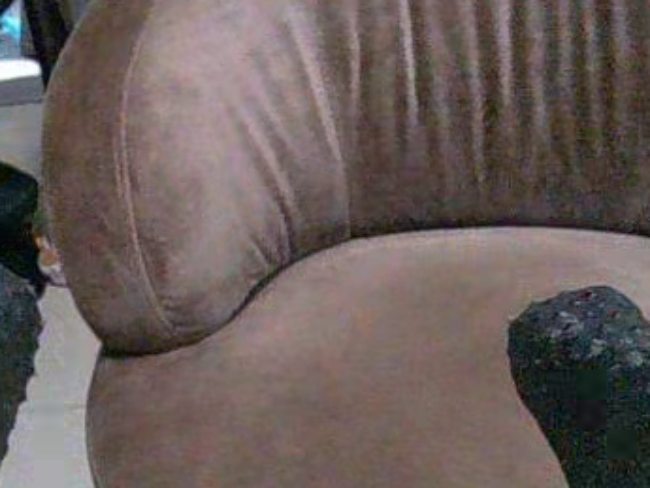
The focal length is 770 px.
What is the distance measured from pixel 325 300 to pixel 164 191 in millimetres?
201

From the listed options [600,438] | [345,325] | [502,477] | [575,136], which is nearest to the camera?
[600,438]

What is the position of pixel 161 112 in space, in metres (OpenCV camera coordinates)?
(-0.146, -0.116, 0.668)

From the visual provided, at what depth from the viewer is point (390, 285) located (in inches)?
30.67

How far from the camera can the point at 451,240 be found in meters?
0.860

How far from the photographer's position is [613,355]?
90 millimetres

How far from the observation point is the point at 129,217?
2.118 ft

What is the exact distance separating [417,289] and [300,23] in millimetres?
291

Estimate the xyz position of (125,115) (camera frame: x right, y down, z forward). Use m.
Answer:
(-0.173, -0.110, 0.648)

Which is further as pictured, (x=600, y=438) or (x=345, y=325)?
(x=345, y=325)

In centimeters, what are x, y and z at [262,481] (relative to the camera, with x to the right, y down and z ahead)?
(-4.8, 18.2, 57.8)

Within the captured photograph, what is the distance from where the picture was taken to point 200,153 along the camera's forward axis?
0.698m

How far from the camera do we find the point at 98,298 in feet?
2.202

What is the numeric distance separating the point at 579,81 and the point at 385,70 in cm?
19.2

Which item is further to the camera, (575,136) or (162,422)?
(575,136)

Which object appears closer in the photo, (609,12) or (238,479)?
(238,479)

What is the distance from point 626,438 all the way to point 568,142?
0.789 metres

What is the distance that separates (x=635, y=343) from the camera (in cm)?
8.9

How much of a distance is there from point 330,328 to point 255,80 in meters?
0.253

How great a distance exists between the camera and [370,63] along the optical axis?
2.657ft

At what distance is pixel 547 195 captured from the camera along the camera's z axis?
864mm

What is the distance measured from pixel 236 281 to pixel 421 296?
17.9 cm

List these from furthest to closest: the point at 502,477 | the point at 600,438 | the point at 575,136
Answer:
the point at 575,136
the point at 502,477
the point at 600,438
